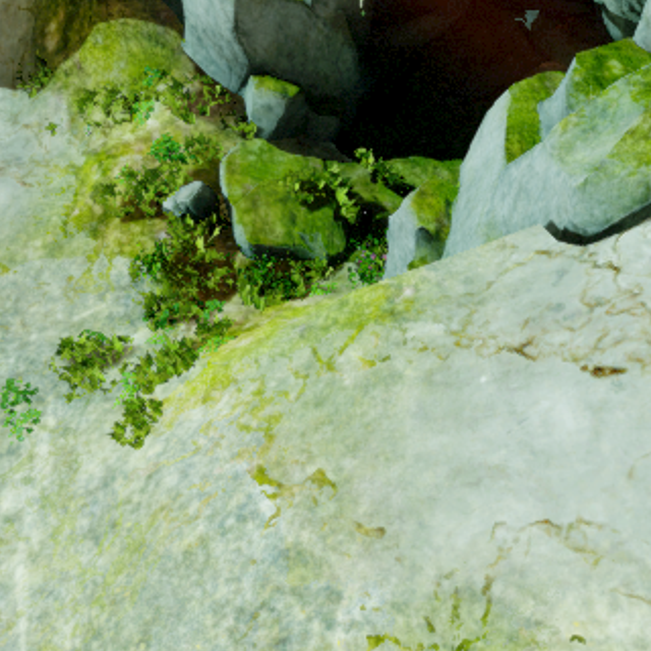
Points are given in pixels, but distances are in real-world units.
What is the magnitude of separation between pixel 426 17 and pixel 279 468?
12.1 metres

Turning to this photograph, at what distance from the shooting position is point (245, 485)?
7666mm

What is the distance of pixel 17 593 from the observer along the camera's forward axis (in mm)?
9164

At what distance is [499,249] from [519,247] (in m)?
0.23

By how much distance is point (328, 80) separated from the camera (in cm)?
1418

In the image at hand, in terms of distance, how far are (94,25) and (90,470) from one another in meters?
9.62

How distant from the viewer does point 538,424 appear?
6.06 metres

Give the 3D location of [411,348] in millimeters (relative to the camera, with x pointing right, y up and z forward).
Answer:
(962, -262, 6987)

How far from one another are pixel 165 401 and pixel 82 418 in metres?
1.86

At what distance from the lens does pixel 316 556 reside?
6.66 m

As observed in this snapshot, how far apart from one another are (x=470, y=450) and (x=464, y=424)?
0.94 feet

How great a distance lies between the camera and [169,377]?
33.6 ft

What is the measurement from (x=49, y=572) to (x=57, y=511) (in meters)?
0.87

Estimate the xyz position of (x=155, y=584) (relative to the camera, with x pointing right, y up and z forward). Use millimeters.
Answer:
(-1979, -3093, 7896)

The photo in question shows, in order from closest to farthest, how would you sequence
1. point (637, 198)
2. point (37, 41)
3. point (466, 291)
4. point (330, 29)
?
point (637, 198)
point (466, 291)
point (330, 29)
point (37, 41)

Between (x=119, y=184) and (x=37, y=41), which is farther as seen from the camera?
(x=37, y=41)

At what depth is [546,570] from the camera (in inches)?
214

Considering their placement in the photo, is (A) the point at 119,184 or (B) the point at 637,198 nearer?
(B) the point at 637,198

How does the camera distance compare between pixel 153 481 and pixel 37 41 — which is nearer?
pixel 153 481

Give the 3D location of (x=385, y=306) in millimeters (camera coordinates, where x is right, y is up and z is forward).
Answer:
(731, 216, 7576)

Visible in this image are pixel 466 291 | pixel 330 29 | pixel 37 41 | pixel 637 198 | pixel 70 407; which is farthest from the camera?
pixel 37 41

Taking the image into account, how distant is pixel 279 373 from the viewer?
325 inches

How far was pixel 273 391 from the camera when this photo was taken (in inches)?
318
